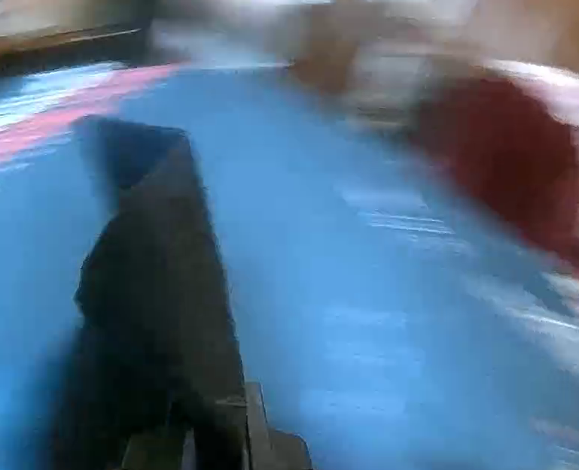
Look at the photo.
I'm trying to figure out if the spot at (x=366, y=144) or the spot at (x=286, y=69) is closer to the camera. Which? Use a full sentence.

Of the spot at (x=366, y=144) and the spot at (x=286, y=69), the one in front from the camera's view is the spot at (x=366, y=144).

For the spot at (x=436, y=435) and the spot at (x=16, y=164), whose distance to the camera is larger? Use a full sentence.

Checking the spot at (x=436, y=435) against the spot at (x=16, y=164), the farther from the camera turns out to be the spot at (x=436, y=435).

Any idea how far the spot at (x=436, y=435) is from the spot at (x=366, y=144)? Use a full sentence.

Going straight from the spot at (x=436, y=435) to the spot at (x=366, y=144) covers 824 mm.

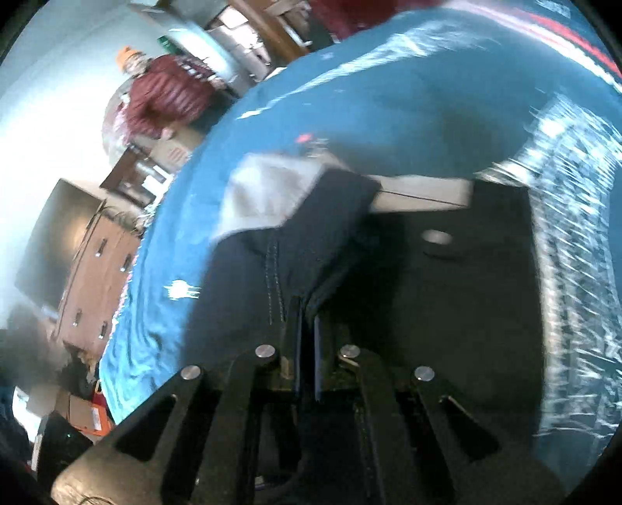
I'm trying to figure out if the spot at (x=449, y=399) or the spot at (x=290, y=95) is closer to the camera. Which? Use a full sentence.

Of the spot at (x=449, y=399) and the spot at (x=290, y=95), the one in front from the camera's view is the spot at (x=449, y=399).

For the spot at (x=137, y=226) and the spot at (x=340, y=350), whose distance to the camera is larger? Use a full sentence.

Checking the spot at (x=137, y=226) against the spot at (x=340, y=350), the farther from the camera turns out to be the spot at (x=137, y=226).

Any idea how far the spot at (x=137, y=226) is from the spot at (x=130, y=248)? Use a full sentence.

Going straight from the spot at (x=137, y=226) to the spot at (x=130, y=248) covers 302 mm.

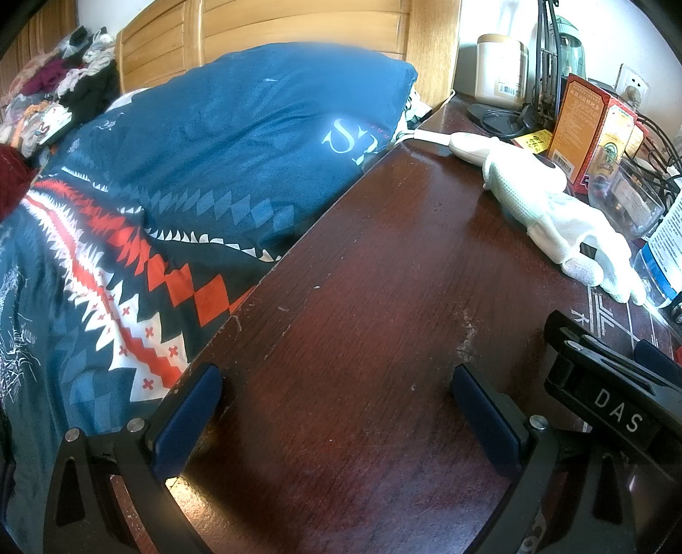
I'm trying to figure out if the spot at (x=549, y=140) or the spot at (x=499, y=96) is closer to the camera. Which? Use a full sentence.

Of the spot at (x=549, y=140) and the spot at (x=499, y=96), the one in front from the camera's view is the spot at (x=549, y=140).

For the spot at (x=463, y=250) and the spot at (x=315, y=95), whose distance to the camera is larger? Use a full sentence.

Checking the spot at (x=463, y=250) against the spot at (x=315, y=95), the farther from the camera turns out to be the spot at (x=315, y=95).

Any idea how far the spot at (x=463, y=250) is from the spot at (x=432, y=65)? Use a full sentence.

Going straight from the spot at (x=463, y=250) to the spot at (x=432, y=65) covers 244 mm.

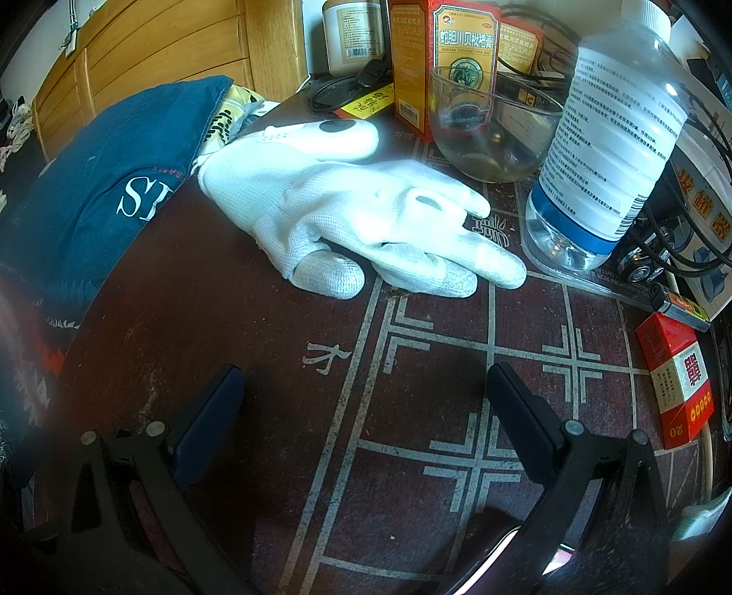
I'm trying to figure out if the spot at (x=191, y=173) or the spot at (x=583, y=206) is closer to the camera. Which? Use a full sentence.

Of the spot at (x=191, y=173) and the spot at (x=583, y=206), the one in front from the camera's view is the spot at (x=583, y=206).

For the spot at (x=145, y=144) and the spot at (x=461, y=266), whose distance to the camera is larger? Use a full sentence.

Checking the spot at (x=145, y=144) against the spot at (x=461, y=266), the farther from the camera turns out to be the spot at (x=145, y=144).

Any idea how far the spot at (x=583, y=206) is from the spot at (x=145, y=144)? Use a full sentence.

Going straight from the spot at (x=583, y=206) to the spot at (x=145, y=144) covers 206 mm.

